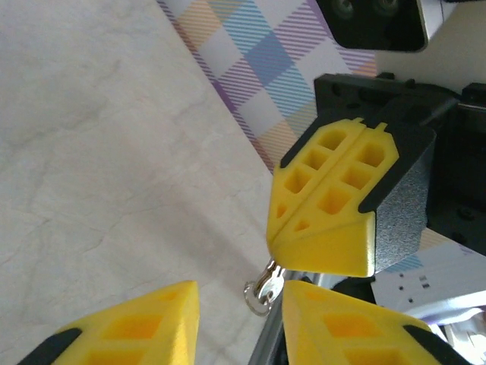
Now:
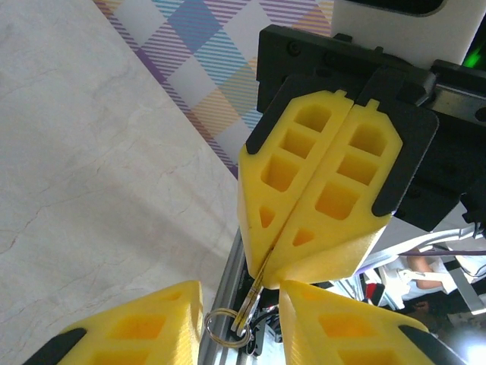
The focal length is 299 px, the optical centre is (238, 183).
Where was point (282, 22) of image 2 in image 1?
[353, 63]
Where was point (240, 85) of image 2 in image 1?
[306, 118]
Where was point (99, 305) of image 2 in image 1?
hidden
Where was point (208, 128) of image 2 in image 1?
[271, 156]
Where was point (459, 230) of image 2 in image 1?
out of view
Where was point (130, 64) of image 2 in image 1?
[207, 94]
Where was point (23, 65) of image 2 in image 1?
[124, 92]
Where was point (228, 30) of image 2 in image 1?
[300, 66]
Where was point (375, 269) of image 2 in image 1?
[440, 327]
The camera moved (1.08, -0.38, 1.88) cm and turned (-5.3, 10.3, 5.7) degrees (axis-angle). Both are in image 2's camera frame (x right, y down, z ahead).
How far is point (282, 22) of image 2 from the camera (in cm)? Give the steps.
Same point in image 1: (353, 63)
Lens distortion: small
With the camera's turn undone = (353, 63) rotated by (5.3, -10.3, -5.7) degrees = (285, 28)
Shift in y = 28 - 22 = 6 px, too small to triangulate
Depth by eye ≈ 60.6 cm
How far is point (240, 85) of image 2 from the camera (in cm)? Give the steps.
Same point in image 1: (306, 118)
Lens distortion: small
With the camera's turn undone = (306, 118) rotated by (5.3, -10.3, -5.7) degrees = (244, 86)
Shift in x = 244 - 240 = 4 px, too small to triangulate
Depth by eye ≈ 67.7 cm
